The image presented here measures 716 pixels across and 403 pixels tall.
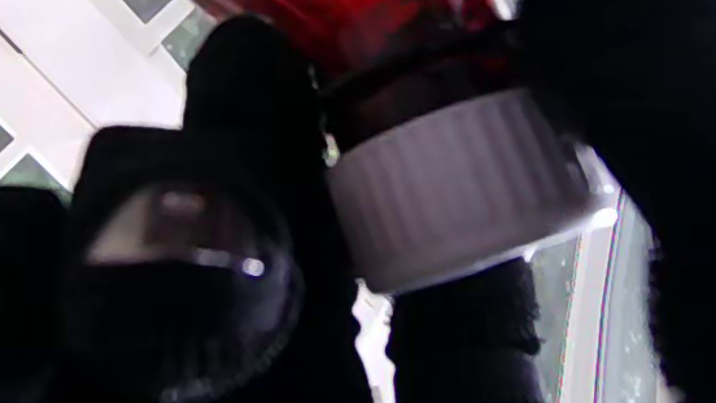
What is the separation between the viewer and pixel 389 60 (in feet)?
0.297

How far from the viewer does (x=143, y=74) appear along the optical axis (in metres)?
0.517

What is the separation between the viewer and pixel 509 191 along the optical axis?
0.279 feet

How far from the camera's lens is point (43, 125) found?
46.7 cm

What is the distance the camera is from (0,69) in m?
0.446

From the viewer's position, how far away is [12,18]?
0.449m

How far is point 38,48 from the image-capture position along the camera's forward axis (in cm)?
46.2

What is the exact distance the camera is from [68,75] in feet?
1.566

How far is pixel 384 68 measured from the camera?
0.091 meters
